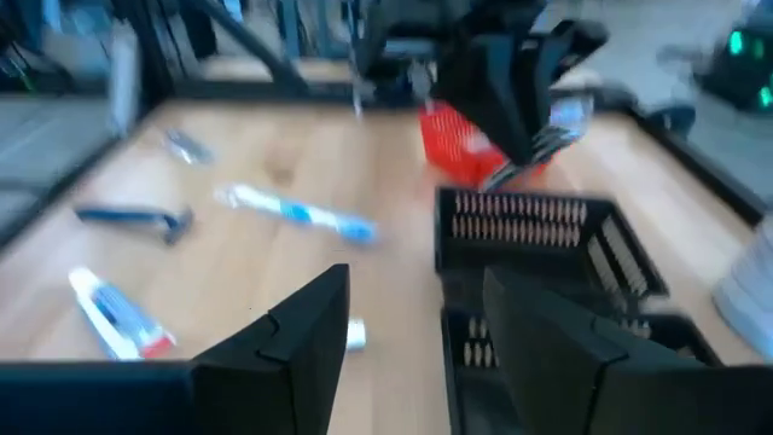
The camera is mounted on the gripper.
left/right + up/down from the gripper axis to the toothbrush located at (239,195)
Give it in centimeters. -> 16.5 cm to the left, 6.9 cm down
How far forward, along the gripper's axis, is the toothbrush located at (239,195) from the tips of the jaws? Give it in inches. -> roughly 11.8 in
